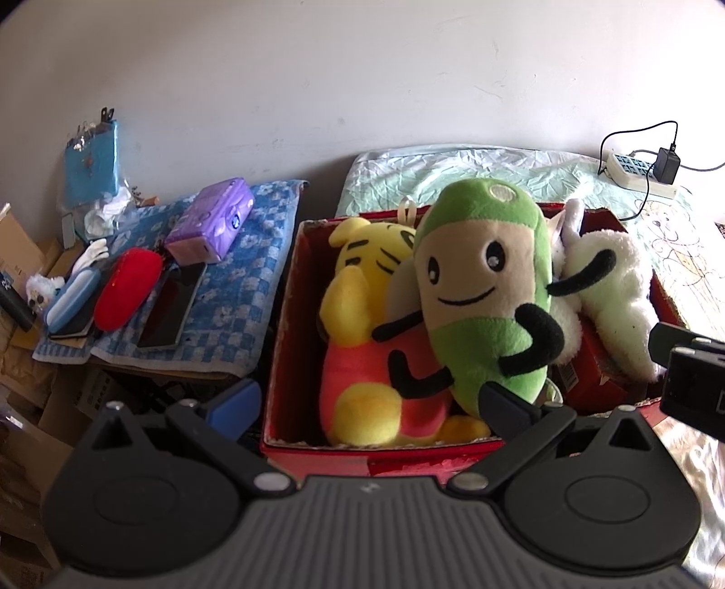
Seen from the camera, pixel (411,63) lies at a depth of 0.489 m.
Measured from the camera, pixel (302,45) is 0.468 m away.
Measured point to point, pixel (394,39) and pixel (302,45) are 0.164 m apart.
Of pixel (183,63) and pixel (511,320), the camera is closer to pixel (511,320).
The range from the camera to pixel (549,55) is 0.428 m.
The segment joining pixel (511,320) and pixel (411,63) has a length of 0.552 m.
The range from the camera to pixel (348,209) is 0.506 m.
